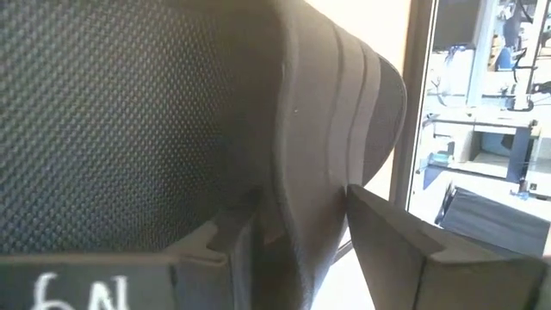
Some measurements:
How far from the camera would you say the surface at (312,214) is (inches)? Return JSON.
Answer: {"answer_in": 3.8}
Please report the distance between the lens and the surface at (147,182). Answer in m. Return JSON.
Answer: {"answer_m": 0.086}
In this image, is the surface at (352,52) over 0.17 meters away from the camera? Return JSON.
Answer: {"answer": false}
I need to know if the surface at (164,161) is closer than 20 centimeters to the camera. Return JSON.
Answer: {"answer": true}
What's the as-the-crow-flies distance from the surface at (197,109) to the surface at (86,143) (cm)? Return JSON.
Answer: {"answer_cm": 3.3}
